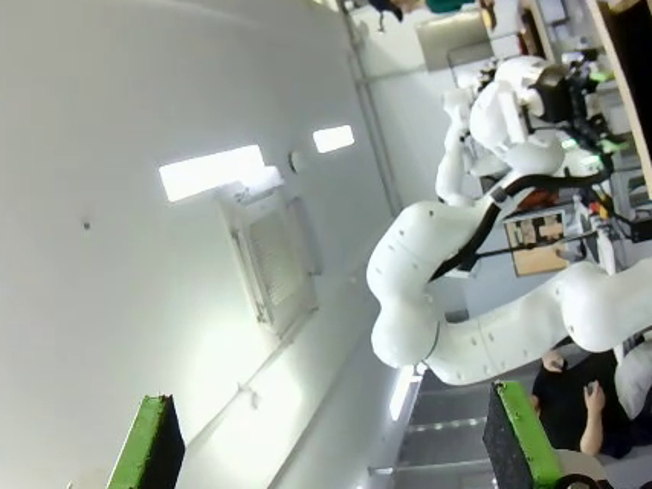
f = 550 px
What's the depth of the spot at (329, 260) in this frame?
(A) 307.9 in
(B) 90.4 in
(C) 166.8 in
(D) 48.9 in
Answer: C
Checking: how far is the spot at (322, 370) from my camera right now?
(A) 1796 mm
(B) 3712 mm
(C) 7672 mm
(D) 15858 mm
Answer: B
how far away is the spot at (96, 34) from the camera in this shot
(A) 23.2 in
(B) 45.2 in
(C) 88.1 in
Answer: C
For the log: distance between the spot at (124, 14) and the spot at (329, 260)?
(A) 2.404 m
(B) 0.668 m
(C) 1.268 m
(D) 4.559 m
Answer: A
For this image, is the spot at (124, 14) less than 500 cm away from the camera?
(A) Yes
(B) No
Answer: A
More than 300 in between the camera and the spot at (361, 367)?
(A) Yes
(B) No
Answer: B
